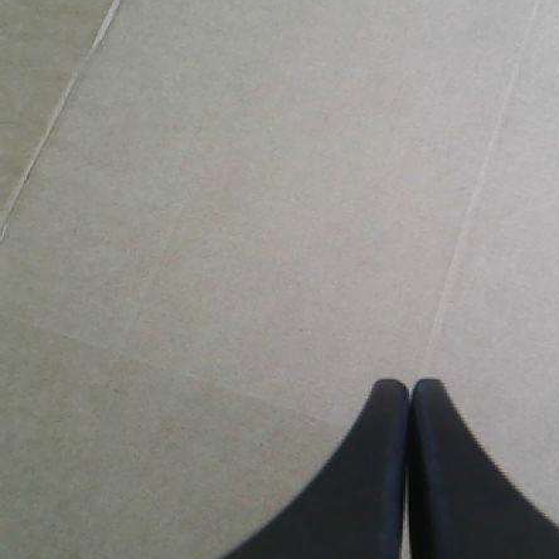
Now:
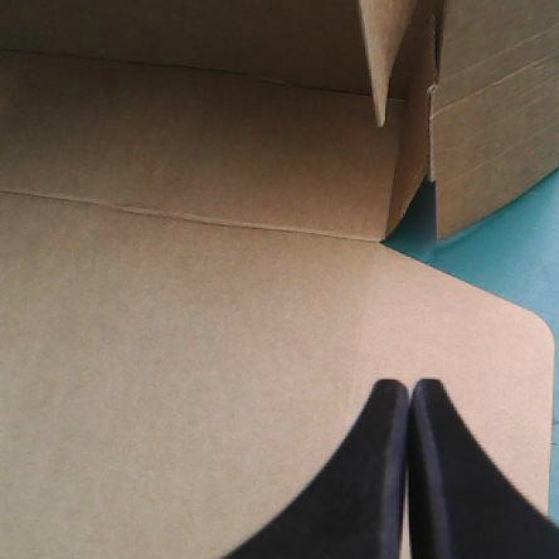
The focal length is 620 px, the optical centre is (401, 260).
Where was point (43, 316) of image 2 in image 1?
out of view
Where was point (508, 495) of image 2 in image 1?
on the gripper
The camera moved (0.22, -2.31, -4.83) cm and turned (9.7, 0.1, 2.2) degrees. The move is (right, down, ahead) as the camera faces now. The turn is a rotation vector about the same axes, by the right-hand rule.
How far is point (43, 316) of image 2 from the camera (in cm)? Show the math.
Match in image 1: out of view, so can't triangulate
Depth ≈ 32.4 cm
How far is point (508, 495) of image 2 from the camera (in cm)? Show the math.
Match in image 1: it moves with the camera, so can't triangulate
Depth ≈ 8.1 cm
